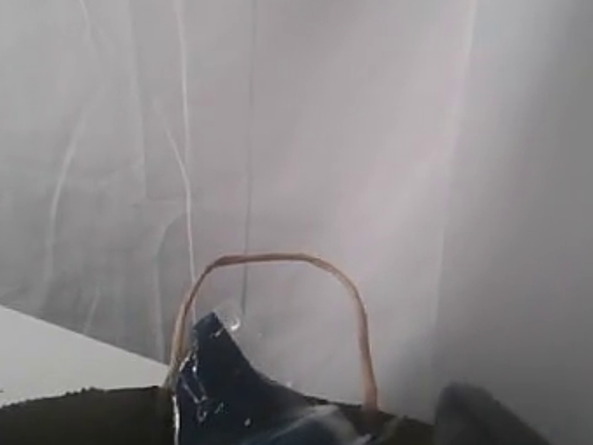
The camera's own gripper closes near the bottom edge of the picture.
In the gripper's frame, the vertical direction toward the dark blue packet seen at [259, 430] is down.
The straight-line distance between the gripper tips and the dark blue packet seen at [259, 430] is 144 mm.
